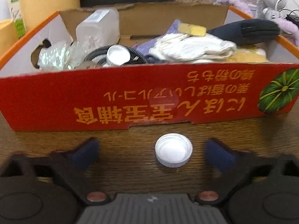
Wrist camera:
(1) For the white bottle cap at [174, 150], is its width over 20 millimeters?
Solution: yes
